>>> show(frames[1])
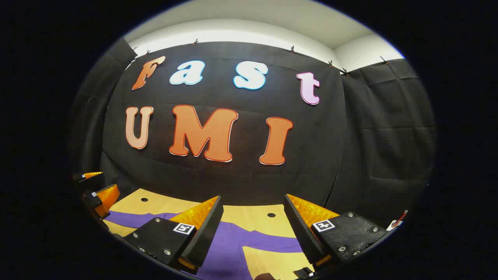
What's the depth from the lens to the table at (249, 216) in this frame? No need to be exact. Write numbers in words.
sixty-three centimetres
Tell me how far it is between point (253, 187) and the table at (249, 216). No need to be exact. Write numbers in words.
twenty-one centimetres
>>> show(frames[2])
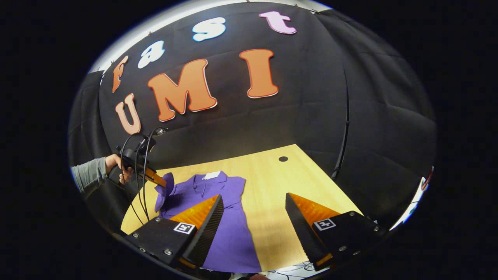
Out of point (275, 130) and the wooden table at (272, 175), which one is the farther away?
point (275, 130)
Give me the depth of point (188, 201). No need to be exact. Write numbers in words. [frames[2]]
forty-five centimetres
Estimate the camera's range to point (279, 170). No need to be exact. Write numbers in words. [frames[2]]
fifty-nine centimetres
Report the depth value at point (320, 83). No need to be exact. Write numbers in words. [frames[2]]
fifty-three centimetres
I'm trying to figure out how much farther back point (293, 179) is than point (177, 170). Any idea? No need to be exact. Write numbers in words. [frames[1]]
thirteen centimetres
